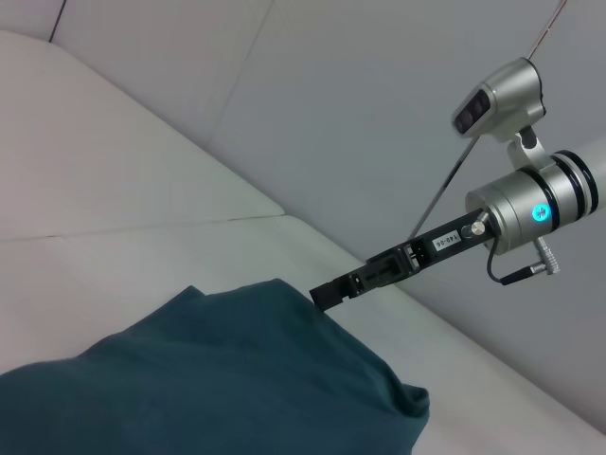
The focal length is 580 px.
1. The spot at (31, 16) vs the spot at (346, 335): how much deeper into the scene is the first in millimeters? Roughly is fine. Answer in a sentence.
The depth gap between the spot at (346, 335) and the farther spot at (31, 16) is 445 millimetres.
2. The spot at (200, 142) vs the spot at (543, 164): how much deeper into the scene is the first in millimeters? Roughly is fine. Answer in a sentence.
The depth gap between the spot at (543, 164) and the farther spot at (200, 142) is 501 millimetres.
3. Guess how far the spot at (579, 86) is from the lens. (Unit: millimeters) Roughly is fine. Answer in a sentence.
Along the camera's viewing axis, the spot at (579, 86) is 721 millimetres out.
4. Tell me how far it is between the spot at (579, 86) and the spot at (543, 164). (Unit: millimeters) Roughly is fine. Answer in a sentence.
The spot at (579, 86) and the spot at (543, 164) sit about 310 millimetres from each other.
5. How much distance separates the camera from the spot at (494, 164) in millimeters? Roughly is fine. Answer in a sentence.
In this image, the depth of the spot at (494, 164) is roughly 774 millimetres.
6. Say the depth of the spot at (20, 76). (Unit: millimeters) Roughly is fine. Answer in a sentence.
Looking through the camera, the spot at (20, 76) is about 826 millimetres away.
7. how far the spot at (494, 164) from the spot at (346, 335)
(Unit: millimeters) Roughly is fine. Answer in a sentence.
The segment joining the spot at (494, 164) and the spot at (346, 335) has a length of 353 millimetres.
